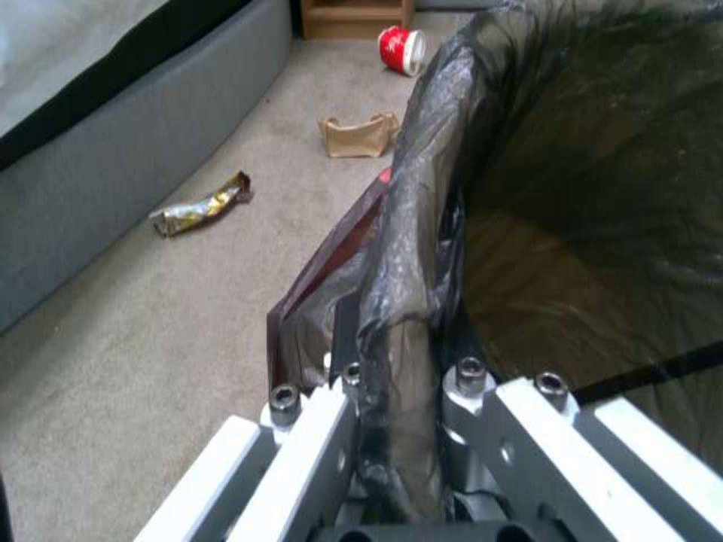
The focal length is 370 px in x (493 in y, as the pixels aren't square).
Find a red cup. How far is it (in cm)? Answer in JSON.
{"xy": [403, 47], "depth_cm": 108.0}
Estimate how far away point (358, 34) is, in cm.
133.5
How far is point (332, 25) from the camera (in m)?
1.34
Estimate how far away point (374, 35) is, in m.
1.32
